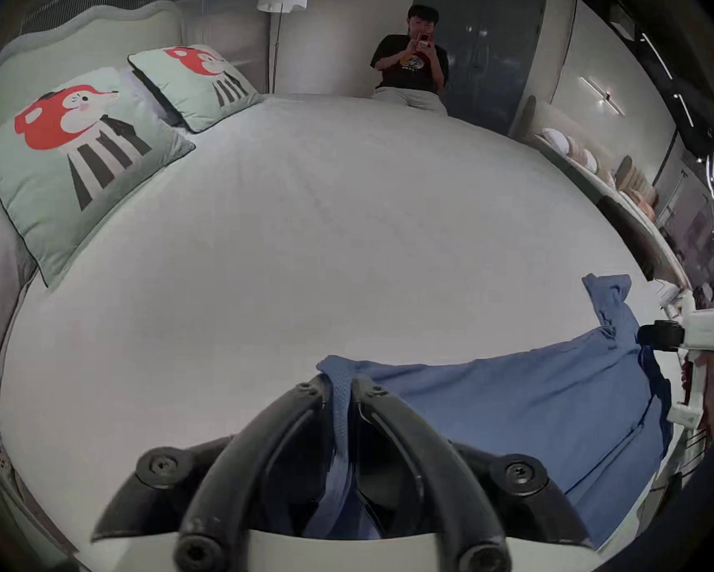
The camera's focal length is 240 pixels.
| closer one (the spot at pixel (x=542, y=280), the spot at pixel (x=203, y=351)) | spot at pixel (x=203, y=351) |
| measured depth of the spot at pixel (x=530, y=239) (m) | 0.328 |
| the spot at pixel (x=338, y=229) ↔ the spot at pixel (x=340, y=246) distance (m) | 0.029 |
| the spot at pixel (x=340, y=246) distance from viewpoint (m) | 0.253 |
| line length the spot at pixel (x=279, y=390) to the spot at pixel (x=449, y=102) (m) | 2.978 |
